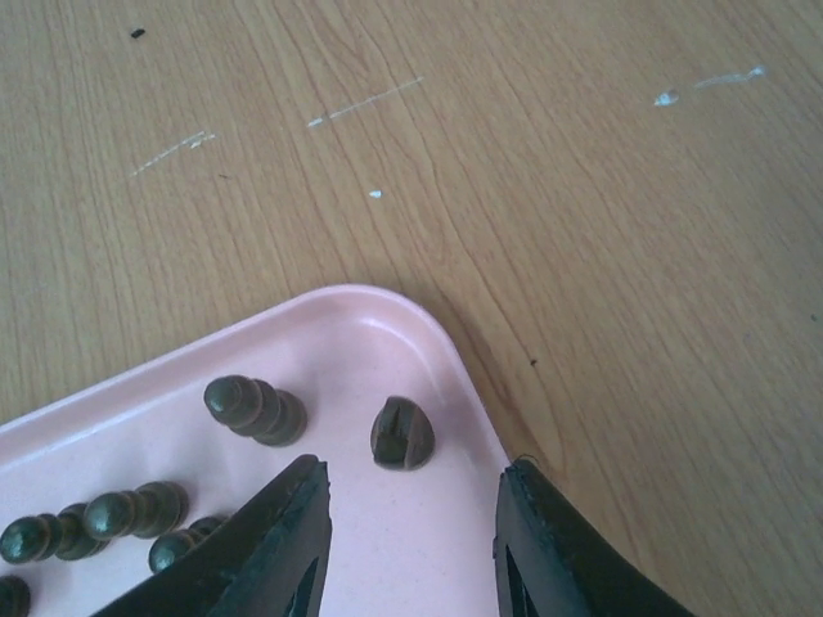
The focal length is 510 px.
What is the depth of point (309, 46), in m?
0.200
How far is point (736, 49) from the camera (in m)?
0.178
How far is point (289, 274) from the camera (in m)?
0.169
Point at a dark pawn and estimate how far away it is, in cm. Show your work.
Location: (266, 414)
Edges: (243, 435), (266, 383)
Size in the image = √((266 - 243)² + (435 - 383)²) = 57 px
Physical size ≈ 1.4 cm
Distance = focal length × physical size / size in the image = 510 × 1.4 / 57 = 12.5 cm
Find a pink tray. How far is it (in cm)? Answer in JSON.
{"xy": [347, 346], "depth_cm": 15.6}
